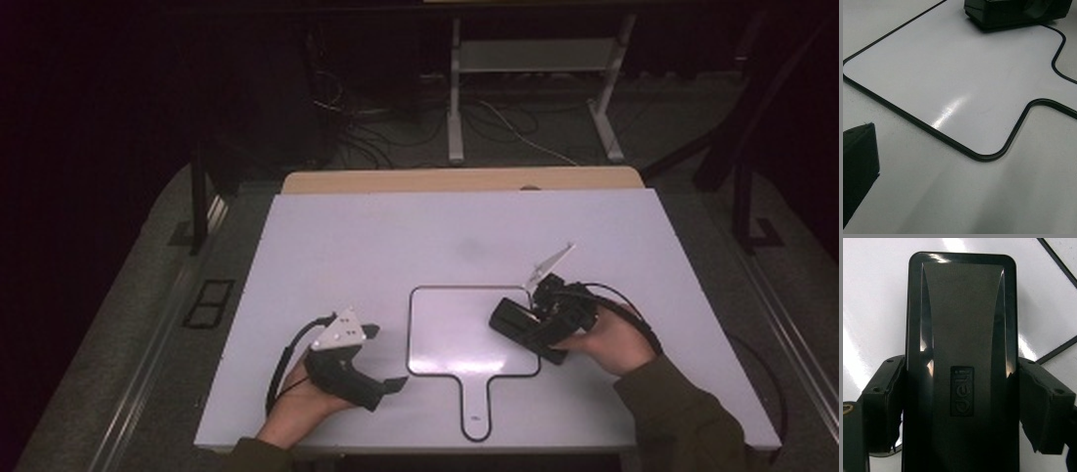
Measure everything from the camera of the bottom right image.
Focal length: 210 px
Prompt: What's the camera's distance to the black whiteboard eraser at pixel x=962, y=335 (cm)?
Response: 7.9 centimeters

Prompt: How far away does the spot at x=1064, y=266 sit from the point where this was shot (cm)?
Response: 13.7 centimeters

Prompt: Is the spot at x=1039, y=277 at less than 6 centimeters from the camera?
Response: No

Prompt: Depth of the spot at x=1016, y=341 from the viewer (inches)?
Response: 3.3 inches

